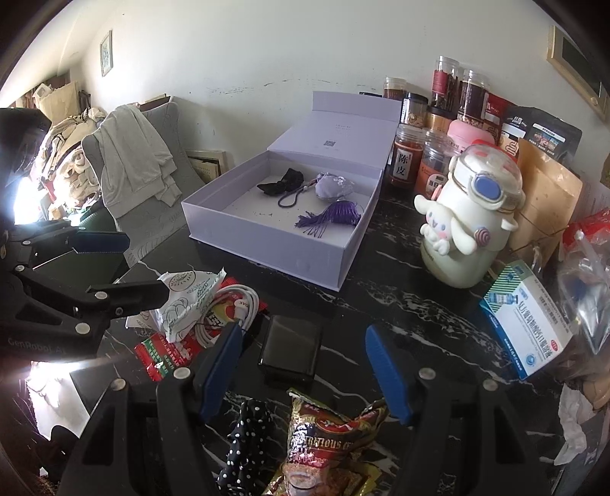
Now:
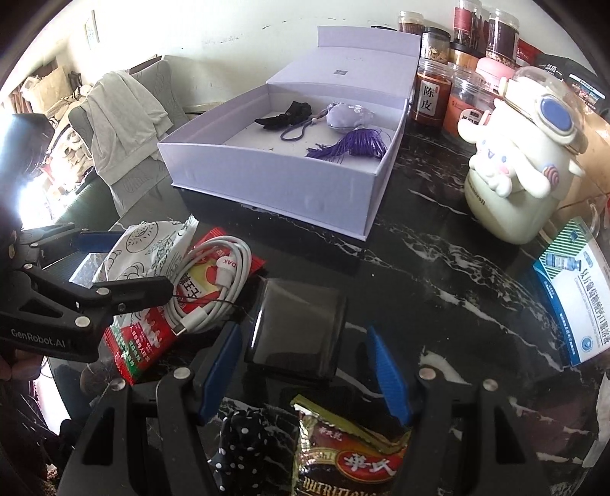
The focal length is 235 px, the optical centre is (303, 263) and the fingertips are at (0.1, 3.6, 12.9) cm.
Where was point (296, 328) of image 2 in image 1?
[291, 345]
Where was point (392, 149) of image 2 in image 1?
[364, 219]
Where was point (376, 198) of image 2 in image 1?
[348, 261]
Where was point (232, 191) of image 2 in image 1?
[242, 250]
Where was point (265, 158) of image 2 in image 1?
[271, 231]
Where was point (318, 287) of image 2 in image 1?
[303, 321]
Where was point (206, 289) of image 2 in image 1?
[226, 321]
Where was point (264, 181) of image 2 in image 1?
[268, 246]
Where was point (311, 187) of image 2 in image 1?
[301, 253]
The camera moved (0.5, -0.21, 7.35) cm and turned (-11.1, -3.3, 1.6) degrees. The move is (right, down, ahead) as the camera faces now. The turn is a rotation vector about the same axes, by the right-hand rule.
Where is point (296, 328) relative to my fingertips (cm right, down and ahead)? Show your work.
Same point in image 1: (291, 345)
Lens distortion: small
With the camera's turn undone = (291, 345) rotated by (11.1, 3.3, -1.6) degrees = (306, 297)
Shift in y = 297 - 328 = -31 px
Pixels from centre = 297 - 263 = 34 px
Depth = (focal length * move down - pixels from centre * move ahead) / shift = (235 * (-0.21) - 34 * 7.35) / (-31) = (-49.35 - 249.9) / (-31) = -299.25 / (-31) = 9.7 cm
Right of the camera = (x - centre x) * depth / focal length = (296 - 303) * 9.7 / 235 = -0.3 cm
Down from the camera = (y - centre y) * depth / focal length = (328 - 263) * 9.7 / 235 = 2.7 cm
From the fingertips = (right, down, depth) - fingertips = (-0.3, 2.7, 9.7) - (0.1, 3.6, 12.9) = (-0.4, -0.9, -3.2) cm
Between the fingers? maybe
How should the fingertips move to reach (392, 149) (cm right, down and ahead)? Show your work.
Same point in image 1: (364, 219)
Lens distortion: too large to triangulate
Depth by eye ≈ 16.5 cm
Right of the camera ≈ 7.3 cm
Down from the camera ≈ -9.3 cm
From the fingertips = (right, down, depth) - fingertips = (7.3, -9.3, 16.5) - (0.1, 3.6, 12.9) = (7.2, -12.9, 3.6) cm
Between the fingers? no
